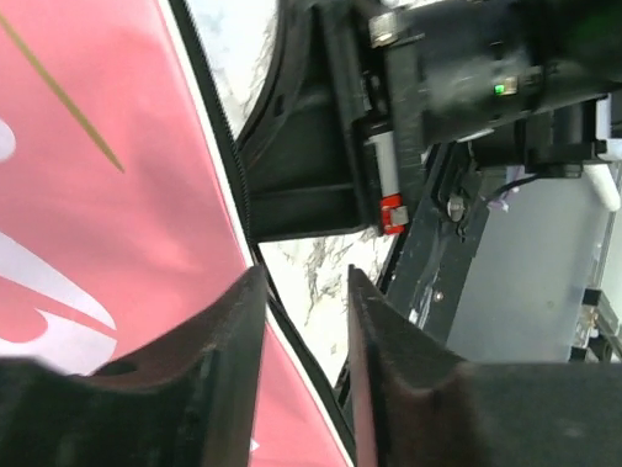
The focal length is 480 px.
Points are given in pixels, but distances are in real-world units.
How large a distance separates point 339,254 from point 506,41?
0.257m

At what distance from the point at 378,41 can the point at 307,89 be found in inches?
1.43

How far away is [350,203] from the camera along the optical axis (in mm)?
208

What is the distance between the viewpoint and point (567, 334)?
31.12 inches

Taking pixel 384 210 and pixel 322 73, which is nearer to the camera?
pixel 322 73

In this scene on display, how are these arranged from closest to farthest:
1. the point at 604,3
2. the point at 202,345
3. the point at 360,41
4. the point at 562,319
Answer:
the point at 202,345
the point at 604,3
the point at 360,41
the point at 562,319

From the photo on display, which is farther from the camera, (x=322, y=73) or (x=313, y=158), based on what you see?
(x=313, y=158)

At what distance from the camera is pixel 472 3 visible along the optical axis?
7.15 inches

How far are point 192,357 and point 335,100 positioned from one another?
122 millimetres

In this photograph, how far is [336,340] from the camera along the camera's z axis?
0.415 m

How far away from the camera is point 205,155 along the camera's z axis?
0.654 ft

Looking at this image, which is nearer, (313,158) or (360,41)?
(360,41)

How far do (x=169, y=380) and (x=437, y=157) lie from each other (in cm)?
47.8

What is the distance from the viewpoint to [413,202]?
195 mm

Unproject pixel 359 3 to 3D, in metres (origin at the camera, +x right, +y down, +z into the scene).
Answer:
(0.016, -0.076, 0.155)

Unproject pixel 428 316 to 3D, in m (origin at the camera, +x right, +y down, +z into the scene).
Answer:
(0.123, 0.086, 0.504)

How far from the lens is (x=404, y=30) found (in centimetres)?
14.8

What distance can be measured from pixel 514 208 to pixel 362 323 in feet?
1.949

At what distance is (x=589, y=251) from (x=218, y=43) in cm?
79.0

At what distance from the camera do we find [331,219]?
0.214 metres

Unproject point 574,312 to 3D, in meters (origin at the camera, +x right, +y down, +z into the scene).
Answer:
(0.451, 0.135, 0.809)

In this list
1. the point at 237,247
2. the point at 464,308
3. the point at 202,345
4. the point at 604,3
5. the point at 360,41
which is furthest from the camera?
the point at 464,308

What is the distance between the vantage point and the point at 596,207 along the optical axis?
0.866 m
